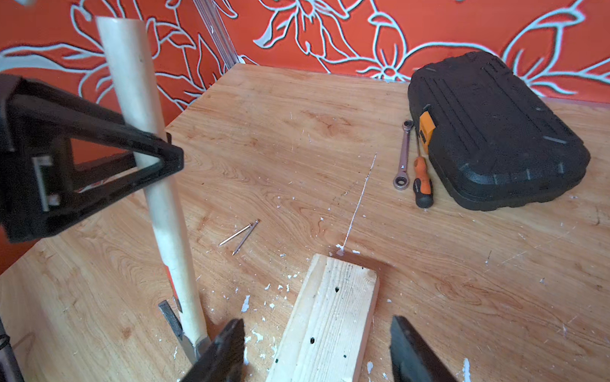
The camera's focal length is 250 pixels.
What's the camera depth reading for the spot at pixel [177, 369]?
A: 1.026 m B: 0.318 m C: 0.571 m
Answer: B
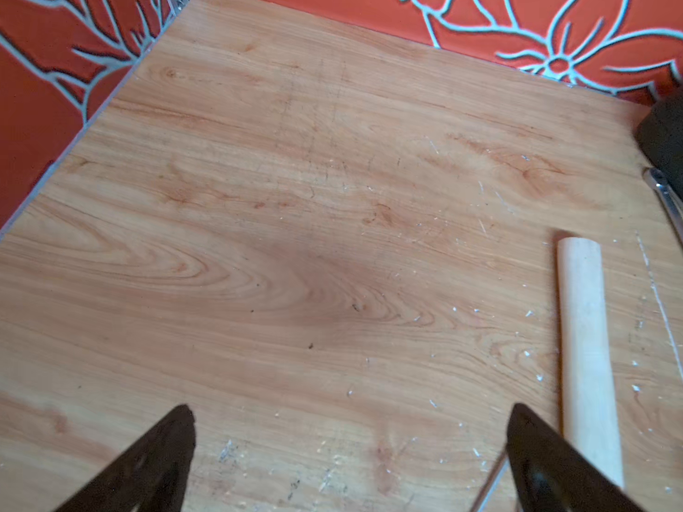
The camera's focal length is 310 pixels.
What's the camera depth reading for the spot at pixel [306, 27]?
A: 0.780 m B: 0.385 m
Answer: B
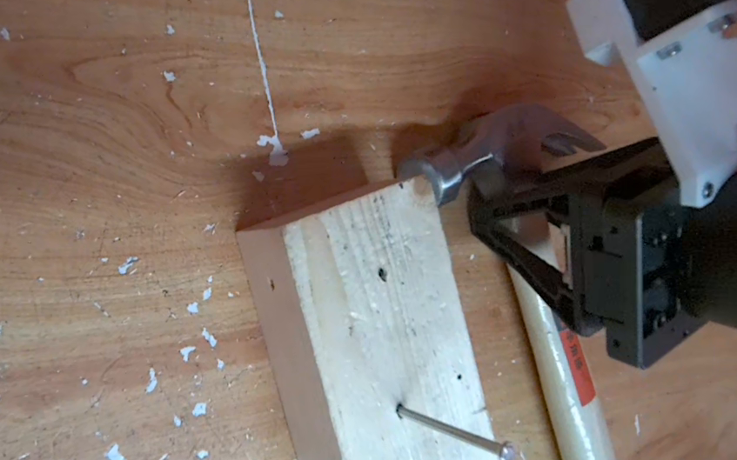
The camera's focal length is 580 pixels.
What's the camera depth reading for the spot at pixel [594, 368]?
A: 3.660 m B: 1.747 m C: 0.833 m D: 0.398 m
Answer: D
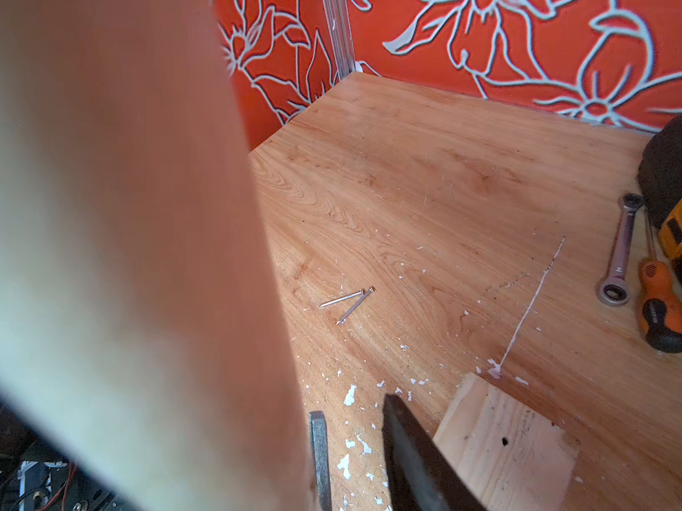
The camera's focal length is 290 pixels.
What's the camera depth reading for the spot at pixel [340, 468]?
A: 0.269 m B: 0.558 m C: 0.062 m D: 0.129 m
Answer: A
